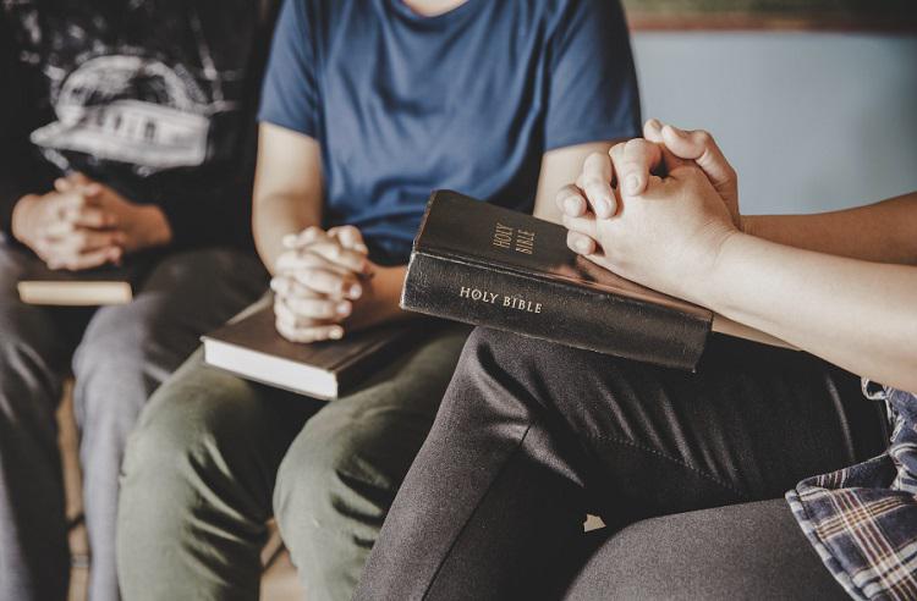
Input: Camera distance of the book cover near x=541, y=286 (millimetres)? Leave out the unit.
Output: 871
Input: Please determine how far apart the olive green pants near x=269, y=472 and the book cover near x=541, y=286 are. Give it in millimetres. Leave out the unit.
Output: 362
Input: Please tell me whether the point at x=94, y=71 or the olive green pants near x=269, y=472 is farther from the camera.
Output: point at x=94, y=71
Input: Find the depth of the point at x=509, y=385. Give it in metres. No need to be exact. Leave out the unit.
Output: 0.90
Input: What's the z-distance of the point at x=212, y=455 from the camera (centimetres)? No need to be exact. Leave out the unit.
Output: 105
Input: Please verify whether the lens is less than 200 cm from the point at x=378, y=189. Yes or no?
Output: yes
